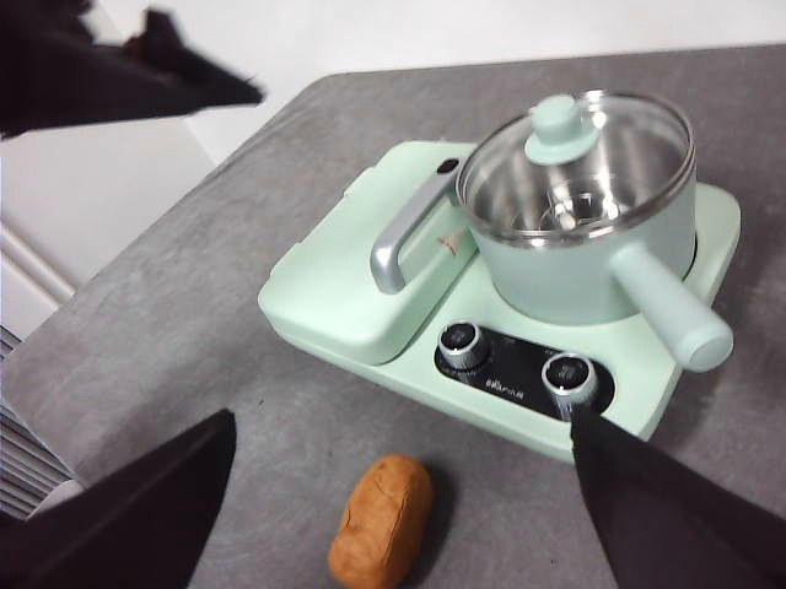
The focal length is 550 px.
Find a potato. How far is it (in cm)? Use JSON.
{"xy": [375, 546], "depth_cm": 35.8}
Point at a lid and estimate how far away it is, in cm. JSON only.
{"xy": [585, 166], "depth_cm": 39.4}
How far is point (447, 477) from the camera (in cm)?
42.1
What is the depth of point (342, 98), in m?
1.000
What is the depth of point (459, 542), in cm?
38.5
